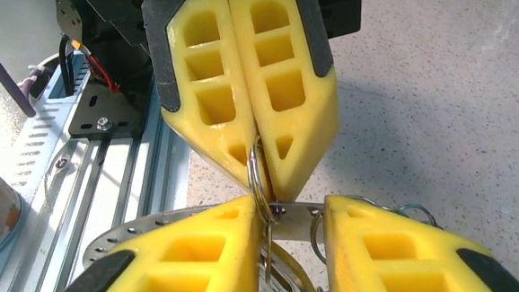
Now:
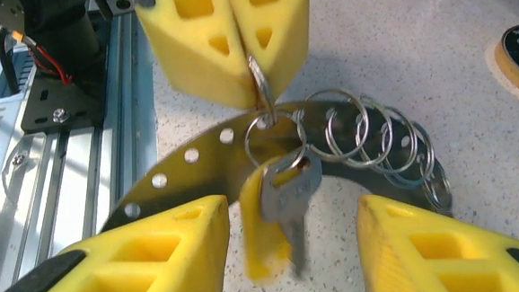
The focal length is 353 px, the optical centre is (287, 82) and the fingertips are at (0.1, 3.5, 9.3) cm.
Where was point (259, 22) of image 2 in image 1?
[280, 128]
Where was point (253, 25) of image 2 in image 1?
[274, 132]
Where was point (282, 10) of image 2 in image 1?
[304, 115]
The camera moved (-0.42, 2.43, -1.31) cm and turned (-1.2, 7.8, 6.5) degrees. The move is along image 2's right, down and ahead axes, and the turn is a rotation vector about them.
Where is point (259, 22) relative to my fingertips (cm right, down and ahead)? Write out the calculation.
Same point in image 1: (280, 128)
Lens distortion: small
Without the rotation = (280, 128) rotated by (1.2, -7.8, -6.5) degrees = (237, 124)
Parallax in y = 124 − 22 = 102 px
Pixels from centre = 124 − 82 = 42 px
Depth = (focal length × move down − pixels from centre × move ahead) / parallax = (353 × 2.43 − 42 × (-1.31)) / 102 = (857.79 − (-55.02)) / 102 = 912.81 / 102 = 8.9 cm
Right of the camera = (x − centre x) × depth / focal length = (259 − 287) × 8.9 / 353 = -0.7 cm
Down from the camera = (y − centre y) × depth / focal length = (22 − 82) × 8.9 / 353 = -1.5 cm
Offset = (right, down, depth) − fingertips = (-0.7, -1.5, 8.9) − (0.1, 3.5, 9.3) = (-0.8, -5.0, -0.4) cm
Between the fingers? no
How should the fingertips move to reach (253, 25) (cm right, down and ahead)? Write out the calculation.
Same point in image 1: (274, 132)
Lens distortion: small
Without the rotation = (274, 132) rotated by (1.2, -7.8, -6.5) degrees = (231, 129)
Parallax in y = 129 − 25 = 104 px
Pixels from centre = 129 − 82 = 47 px
Depth = (focal length × move down − pixels from centre × move ahead) / parallax = (353 × 2.43 − 47 × (-1.31)) / 104 = (857.79 − (-61.57)) / 104 = 919.36 / 104 = 8.8 cm
Right of the camera = (x − centre x) × depth / focal length = (253 − 287) × 8.8 / 353 = -0.8 cm
Down from the camera = (y − centre y) × depth / focal length = (25 − 82) × 8.8 / 353 = -1.4 cm
Offset = (right, down, depth) − fingertips = (-0.8, -1.4, 8.8) − (0.1, 3.5, 9.3) = (-0.9, -4.9, -0.5) cm
Between the fingers? no
